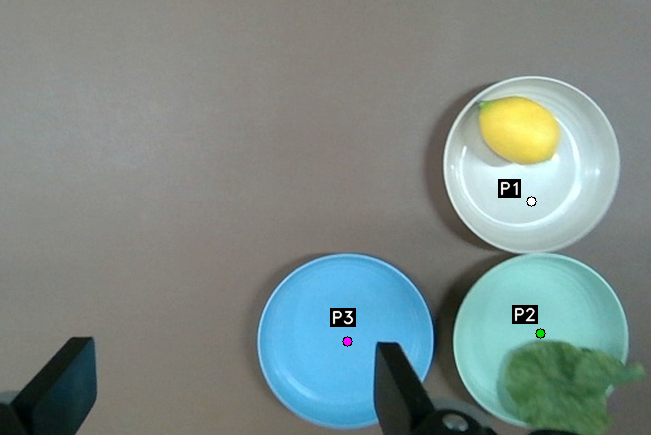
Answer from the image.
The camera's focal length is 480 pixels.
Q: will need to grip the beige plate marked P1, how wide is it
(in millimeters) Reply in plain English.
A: Best guess: 198 mm.
